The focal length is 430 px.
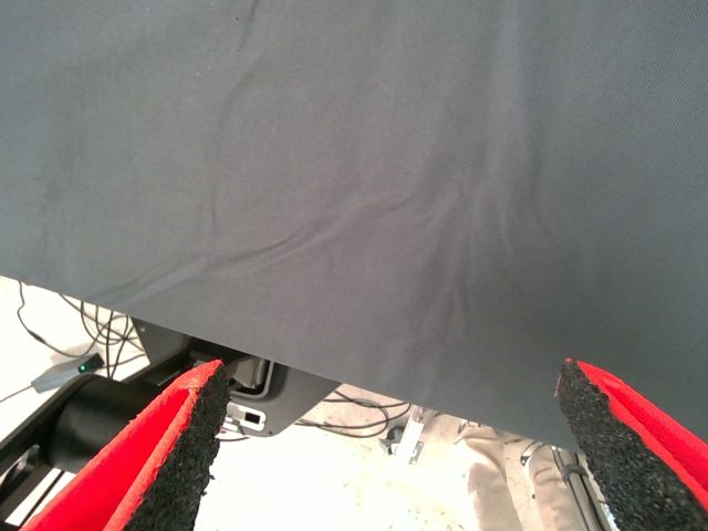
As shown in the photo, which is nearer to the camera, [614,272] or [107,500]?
[107,500]

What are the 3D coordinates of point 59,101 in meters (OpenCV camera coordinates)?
(-0.183, -0.106, 0.258)

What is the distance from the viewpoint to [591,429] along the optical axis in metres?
0.08

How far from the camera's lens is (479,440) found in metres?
1.37

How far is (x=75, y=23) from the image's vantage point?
0.24 meters

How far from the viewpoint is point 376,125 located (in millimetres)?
239

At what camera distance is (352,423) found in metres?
1.55

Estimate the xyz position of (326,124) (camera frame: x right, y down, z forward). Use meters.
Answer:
(-0.018, -0.085, 0.242)

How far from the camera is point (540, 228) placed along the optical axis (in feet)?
0.81

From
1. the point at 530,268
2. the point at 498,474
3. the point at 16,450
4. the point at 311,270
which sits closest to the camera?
the point at 530,268

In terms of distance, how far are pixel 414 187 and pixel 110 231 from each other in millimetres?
205

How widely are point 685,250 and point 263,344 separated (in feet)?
0.88

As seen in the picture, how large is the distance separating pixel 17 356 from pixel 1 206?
1.80 metres

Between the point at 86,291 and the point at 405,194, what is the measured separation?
0.780ft

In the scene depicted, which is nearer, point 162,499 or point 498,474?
point 162,499

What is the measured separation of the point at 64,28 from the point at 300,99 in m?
0.14

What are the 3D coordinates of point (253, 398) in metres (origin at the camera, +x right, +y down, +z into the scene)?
(-0.266, 0.320, 1.090)

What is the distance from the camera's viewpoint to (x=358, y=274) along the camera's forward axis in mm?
273

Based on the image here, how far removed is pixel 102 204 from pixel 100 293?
6.7 cm

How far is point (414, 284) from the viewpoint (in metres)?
0.27

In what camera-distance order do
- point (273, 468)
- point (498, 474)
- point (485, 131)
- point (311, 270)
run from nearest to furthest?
point (485, 131)
point (311, 270)
point (498, 474)
point (273, 468)

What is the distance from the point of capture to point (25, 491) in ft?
1.70

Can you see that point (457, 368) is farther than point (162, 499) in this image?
Yes
